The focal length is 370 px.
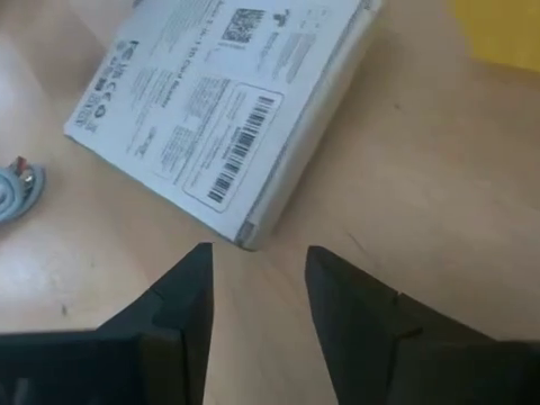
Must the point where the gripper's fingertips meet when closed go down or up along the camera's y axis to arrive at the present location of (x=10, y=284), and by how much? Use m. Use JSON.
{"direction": "down", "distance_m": 0.023}

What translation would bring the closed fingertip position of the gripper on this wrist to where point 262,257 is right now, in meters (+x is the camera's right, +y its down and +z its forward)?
(-0.004, -0.001, 0.009)

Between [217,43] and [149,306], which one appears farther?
[217,43]

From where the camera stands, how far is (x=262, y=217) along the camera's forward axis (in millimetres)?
107

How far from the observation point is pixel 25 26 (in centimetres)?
24.0

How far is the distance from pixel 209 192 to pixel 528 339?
0.291ft

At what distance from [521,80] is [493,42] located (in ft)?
0.042

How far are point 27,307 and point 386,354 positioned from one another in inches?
6.65

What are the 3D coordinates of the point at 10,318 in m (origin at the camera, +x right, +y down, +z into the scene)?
(-0.127, 0.057, 0.167)

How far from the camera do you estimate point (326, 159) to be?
11.8 centimetres

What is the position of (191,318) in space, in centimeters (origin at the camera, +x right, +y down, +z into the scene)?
(-1.4, 2.0, 6.2)

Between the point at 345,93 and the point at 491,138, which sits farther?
the point at 345,93

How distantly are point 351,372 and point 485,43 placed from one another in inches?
3.50

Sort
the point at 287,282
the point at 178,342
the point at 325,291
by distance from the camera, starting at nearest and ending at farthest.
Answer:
the point at 178,342, the point at 325,291, the point at 287,282

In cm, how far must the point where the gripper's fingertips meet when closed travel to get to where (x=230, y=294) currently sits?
2.1

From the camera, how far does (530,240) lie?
91 mm

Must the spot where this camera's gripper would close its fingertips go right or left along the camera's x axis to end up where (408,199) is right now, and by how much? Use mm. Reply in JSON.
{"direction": "right", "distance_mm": 37}

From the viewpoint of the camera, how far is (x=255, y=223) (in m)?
0.107

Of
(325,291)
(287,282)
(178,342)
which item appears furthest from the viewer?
(287,282)

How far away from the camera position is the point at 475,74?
0.106m

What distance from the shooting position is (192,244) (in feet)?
0.433

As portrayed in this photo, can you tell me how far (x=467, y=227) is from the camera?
0.097m

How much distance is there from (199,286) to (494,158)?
8.1 centimetres

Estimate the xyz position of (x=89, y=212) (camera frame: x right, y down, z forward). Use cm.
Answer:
(-8.3, 0.4, 16.1)

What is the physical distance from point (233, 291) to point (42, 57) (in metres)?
0.204

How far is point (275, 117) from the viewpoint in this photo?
111 millimetres
